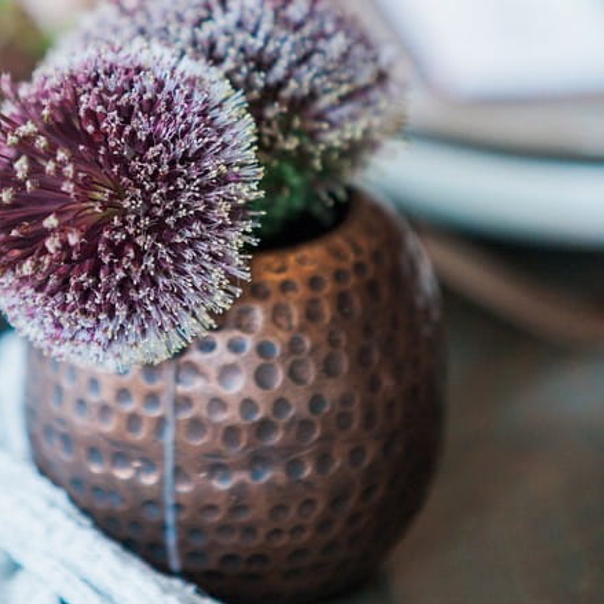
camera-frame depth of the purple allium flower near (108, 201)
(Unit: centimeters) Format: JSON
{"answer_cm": 45.0}
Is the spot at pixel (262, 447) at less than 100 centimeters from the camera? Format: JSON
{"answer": true}
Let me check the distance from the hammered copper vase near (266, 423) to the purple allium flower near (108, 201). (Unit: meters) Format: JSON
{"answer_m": 0.068}
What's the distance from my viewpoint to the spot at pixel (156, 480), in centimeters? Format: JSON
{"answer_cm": 48.9}
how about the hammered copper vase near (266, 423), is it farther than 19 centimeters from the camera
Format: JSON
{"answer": true}
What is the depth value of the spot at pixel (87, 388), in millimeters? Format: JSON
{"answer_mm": 491}
